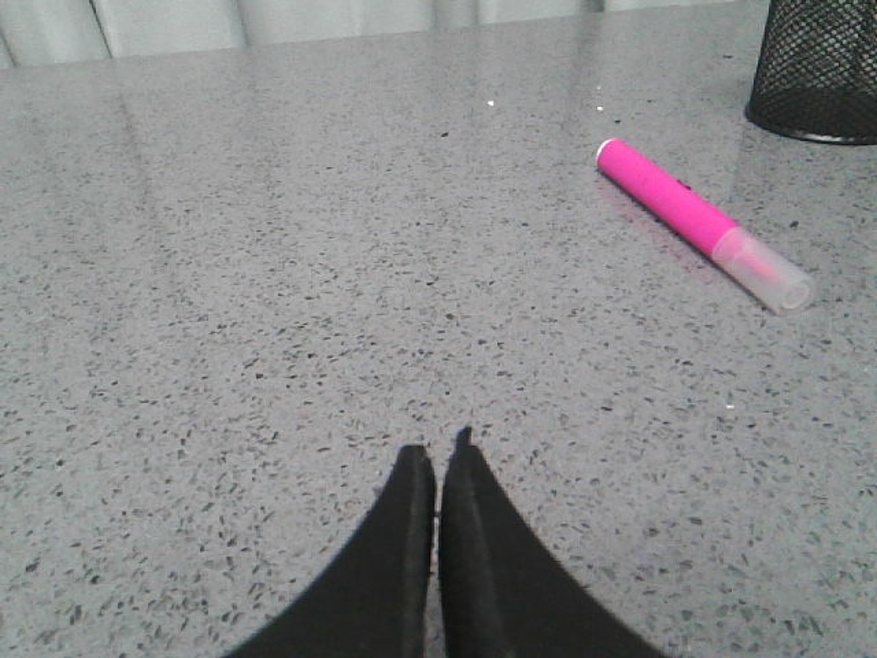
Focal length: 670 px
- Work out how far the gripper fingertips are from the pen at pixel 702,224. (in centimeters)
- 18.6 centimeters
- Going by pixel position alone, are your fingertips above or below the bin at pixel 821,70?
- below
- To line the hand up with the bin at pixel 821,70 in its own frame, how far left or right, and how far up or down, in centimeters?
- 19.6 centimeters to the right / 6.0 centimeters up
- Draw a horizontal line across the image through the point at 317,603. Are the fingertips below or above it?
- above
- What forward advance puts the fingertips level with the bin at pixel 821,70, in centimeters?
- 26.2 centimeters
